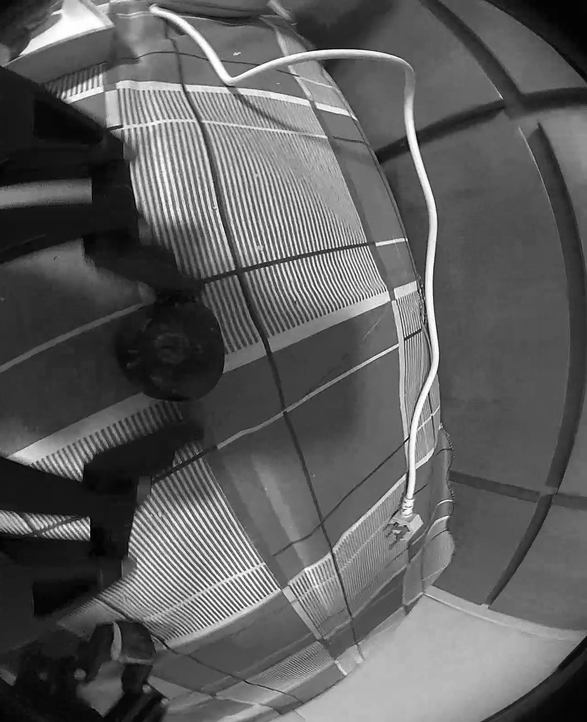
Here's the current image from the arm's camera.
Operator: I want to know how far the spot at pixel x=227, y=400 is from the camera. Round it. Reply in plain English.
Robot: The spot at pixel x=227, y=400 sits about 5 inches away.
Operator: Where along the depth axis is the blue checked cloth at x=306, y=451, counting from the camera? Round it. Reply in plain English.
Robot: Roughly 6 inches.
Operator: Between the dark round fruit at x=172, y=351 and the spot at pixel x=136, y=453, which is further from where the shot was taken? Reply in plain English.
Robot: That would be the dark round fruit at x=172, y=351.
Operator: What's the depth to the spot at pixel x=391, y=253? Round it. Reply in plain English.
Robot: Its depth is about 7 inches.
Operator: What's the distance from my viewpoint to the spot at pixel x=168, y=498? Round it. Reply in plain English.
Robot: Its depth is about 5 inches.
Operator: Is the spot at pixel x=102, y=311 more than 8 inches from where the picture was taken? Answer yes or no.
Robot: no
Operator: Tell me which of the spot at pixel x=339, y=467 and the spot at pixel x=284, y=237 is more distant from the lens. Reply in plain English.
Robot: The spot at pixel x=339, y=467 is more distant.
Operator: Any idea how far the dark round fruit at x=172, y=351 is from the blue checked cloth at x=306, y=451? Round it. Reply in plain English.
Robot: My estimate is 4 inches.
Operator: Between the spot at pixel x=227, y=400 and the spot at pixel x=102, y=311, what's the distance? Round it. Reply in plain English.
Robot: Around 3 inches.
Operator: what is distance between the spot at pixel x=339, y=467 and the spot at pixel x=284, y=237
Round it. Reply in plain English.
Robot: The distance is about 6 inches.
